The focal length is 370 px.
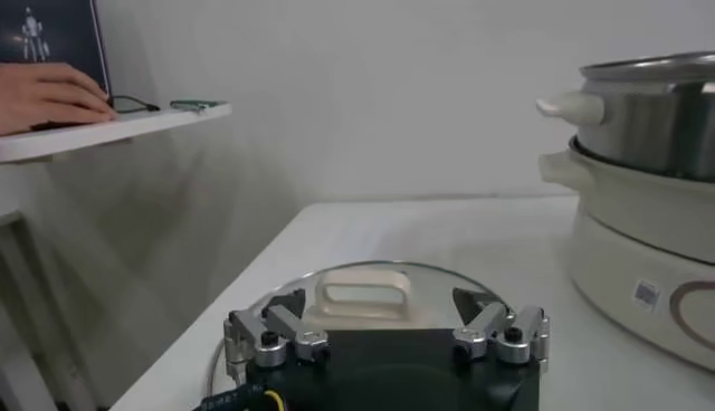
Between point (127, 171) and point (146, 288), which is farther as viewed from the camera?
point (146, 288)

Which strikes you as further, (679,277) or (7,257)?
(7,257)

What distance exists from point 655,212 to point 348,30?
529 millimetres

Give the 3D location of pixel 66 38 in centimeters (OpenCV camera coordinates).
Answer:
(-51.4, -29.7, 63.4)

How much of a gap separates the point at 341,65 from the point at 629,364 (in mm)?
576

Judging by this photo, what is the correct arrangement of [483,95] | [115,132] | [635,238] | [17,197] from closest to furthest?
[635,238] → [115,132] → [483,95] → [17,197]

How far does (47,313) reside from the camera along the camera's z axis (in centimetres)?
99.4

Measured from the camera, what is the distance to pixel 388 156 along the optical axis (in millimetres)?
684

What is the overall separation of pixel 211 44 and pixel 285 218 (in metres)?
0.360

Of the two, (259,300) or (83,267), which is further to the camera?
(83,267)

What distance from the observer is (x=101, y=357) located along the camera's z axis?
40.22 inches

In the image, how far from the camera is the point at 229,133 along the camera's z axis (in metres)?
0.730

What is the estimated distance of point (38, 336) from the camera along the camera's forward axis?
3.198 feet

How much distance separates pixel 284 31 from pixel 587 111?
52.7 centimetres

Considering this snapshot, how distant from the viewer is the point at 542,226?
53.2 centimetres

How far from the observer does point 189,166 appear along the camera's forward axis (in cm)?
77.1

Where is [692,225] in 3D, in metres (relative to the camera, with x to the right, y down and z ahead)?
(0.226, 0.011, 0.248)

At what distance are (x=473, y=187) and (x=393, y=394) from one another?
583 millimetres

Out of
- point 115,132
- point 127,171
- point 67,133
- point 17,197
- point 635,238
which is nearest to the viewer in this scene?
point 635,238

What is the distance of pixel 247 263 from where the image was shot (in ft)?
2.688

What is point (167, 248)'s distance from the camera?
2.791 ft

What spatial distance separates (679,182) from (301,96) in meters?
0.577

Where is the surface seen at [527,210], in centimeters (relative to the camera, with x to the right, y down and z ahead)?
(26.9, 0.2, 59.1)
